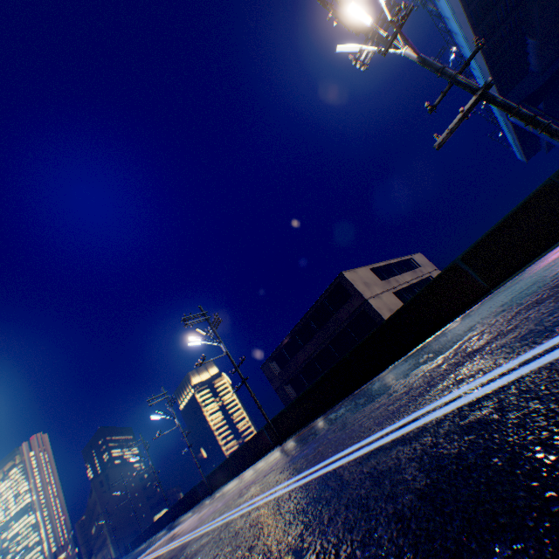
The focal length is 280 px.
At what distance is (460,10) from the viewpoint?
61.7ft

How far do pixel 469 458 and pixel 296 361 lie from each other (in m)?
28.1

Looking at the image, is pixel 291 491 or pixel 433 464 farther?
pixel 291 491

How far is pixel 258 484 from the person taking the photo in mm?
6094

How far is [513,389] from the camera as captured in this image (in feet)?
5.11

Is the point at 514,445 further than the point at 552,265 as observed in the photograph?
No

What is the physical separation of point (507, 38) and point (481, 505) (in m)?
37.1

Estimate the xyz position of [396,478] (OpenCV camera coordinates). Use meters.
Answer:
(0.67, 1.13, 1.58)

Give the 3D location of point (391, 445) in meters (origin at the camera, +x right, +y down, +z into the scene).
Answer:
(0.86, 1.28, 2.15)

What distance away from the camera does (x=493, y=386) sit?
1.80m

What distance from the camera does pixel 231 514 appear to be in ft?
16.1

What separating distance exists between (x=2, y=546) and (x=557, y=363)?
57372mm

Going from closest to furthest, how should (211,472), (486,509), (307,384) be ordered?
(486,509)
(211,472)
(307,384)

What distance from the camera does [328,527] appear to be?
1.64 m

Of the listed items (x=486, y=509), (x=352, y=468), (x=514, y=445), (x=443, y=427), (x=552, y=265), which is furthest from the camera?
(x=552, y=265)

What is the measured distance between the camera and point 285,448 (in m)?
10.3

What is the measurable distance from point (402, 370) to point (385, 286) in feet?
65.9

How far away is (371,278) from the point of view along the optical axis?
985 inches

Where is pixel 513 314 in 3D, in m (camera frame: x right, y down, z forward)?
(2.79, 0.42, 3.34)

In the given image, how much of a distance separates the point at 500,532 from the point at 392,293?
25792mm

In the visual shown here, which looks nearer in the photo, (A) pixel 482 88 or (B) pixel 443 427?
(B) pixel 443 427

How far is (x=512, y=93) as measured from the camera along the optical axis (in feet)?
106

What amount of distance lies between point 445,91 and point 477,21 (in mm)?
21483
